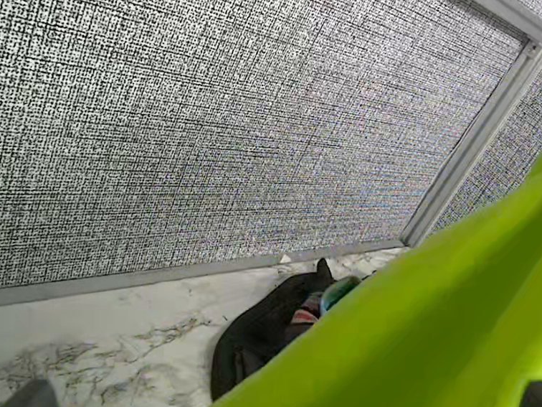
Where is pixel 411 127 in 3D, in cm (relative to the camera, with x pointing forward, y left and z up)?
(82.4, -24.9, 12.7)

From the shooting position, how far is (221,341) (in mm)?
577

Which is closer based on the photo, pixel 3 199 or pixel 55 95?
pixel 55 95

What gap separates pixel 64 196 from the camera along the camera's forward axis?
1.744 feet

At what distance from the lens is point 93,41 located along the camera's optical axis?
442 mm

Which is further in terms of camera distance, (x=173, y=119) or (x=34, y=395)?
(x=173, y=119)

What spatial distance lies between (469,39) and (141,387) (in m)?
0.660

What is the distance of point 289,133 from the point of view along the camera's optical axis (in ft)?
2.193

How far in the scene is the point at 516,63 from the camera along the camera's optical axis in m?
0.865

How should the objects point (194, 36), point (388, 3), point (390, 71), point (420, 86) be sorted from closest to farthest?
point (194, 36) → point (388, 3) → point (390, 71) → point (420, 86)

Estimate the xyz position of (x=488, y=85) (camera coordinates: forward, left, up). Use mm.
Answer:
(868, -410, 209)

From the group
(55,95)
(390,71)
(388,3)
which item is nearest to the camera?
(55,95)

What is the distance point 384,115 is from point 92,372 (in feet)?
1.730

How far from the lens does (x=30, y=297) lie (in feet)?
1.744

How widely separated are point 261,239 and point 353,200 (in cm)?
20.4

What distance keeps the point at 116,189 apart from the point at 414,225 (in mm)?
687

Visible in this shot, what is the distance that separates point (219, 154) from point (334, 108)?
7.30 inches

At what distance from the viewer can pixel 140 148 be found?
0.550 m

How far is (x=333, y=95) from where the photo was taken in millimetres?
667

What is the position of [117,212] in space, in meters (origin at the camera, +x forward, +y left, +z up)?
(0.584, 0.181, -0.006)

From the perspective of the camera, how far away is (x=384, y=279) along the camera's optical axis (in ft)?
0.452

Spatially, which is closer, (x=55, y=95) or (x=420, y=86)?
(x=55, y=95)

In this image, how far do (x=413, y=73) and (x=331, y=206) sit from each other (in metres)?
0.251
